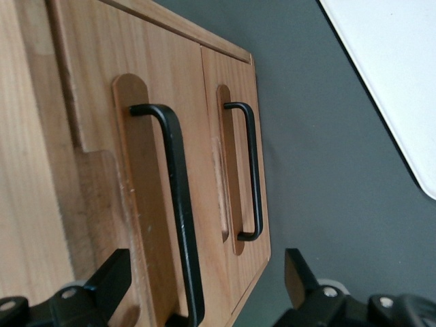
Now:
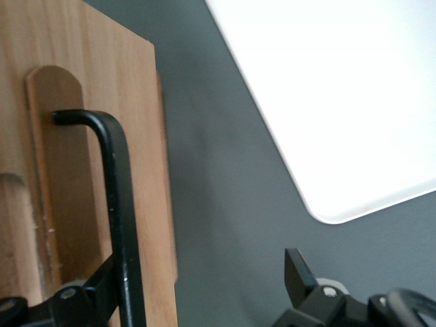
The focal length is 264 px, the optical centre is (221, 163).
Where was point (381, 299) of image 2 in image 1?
on the gripper
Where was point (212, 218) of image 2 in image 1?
[310, 198]
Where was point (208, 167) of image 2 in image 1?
[306, 147]
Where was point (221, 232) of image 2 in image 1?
[319, 212]
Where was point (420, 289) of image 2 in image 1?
out of view
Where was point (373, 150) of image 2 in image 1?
out of view
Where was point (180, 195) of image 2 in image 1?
[276, 175]
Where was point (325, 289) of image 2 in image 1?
on the gripper
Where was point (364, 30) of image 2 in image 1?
out of view
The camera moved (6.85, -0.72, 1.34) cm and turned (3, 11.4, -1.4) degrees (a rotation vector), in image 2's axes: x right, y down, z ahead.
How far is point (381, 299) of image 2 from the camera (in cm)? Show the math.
Match in image 1: it moves with the camera, so can't triangulate
Depth ≈ 9.0 cm
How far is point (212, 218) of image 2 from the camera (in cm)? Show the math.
Match in image 1: (310, 198)
Lens distortion: small
Corrected for the turn = (310, 198) rotated by (-3, -11.4, 1.4) degrees = (254, 212)
Shift in x = 254 − 212 = 42 px
Pixels from centre = 254 − 221 = 33 px
Depth = (focal length × move right − pixels from centre × move ahead) / shift = (264 × 6.85 − 33 × 1.34) / 42 = (1808.4 − 44.22) / 42 = 1764.18 / 42 = 42.0 cm
